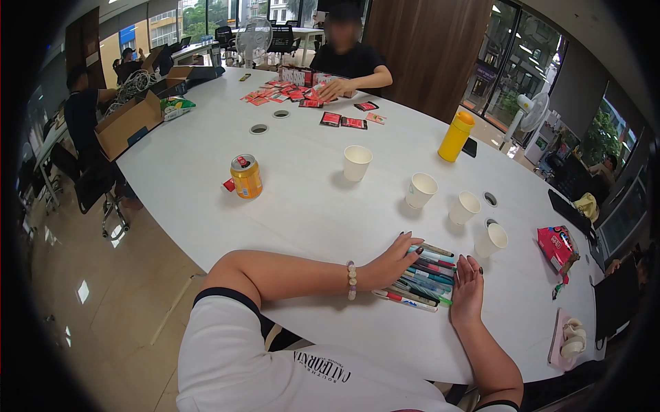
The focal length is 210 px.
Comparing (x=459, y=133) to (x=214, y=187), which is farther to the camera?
(x=459, y=133)

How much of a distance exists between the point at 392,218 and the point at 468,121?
415mm

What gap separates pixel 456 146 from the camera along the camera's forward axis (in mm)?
621

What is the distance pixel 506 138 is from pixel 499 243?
145.1 centimetres

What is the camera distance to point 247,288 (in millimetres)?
247

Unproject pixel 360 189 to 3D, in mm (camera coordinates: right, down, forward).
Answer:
(49, -4, 527)

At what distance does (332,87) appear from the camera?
0.720 m

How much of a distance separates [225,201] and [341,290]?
32.4 centimetres

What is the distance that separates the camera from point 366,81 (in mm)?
776

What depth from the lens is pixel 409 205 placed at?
50.7 cm

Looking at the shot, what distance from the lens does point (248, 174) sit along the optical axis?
403mm

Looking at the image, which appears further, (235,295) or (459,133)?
(459,133)

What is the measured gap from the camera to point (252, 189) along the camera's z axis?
1.406 feet

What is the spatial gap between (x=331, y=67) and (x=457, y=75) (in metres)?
0.933

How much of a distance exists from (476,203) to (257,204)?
525 millimetres

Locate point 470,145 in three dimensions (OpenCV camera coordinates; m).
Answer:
(0.554, -0.195, 0.767)

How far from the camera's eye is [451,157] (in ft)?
2.152

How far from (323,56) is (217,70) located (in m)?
0.626

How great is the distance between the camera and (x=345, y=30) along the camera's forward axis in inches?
31.73

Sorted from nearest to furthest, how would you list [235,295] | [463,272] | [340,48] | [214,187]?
[235,295], [463,272], [214,187], [340,48]

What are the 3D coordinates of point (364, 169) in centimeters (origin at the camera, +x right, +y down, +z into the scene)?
(5.9, -5.4, 52.2)

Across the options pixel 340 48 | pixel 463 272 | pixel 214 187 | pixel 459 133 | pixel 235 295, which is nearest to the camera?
pixel 235 295

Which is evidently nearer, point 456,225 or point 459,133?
point 456,225
